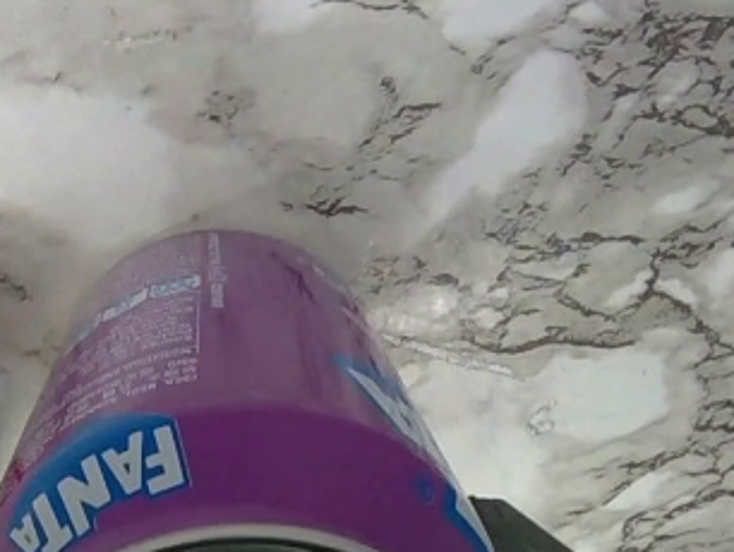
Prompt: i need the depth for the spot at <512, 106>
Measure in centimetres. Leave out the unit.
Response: 20

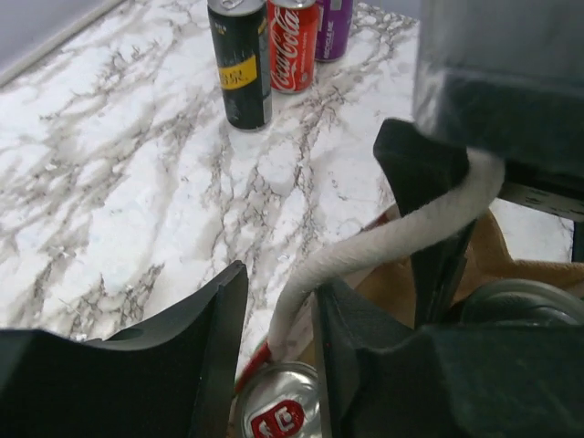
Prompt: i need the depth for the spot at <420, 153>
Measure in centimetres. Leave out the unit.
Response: 9

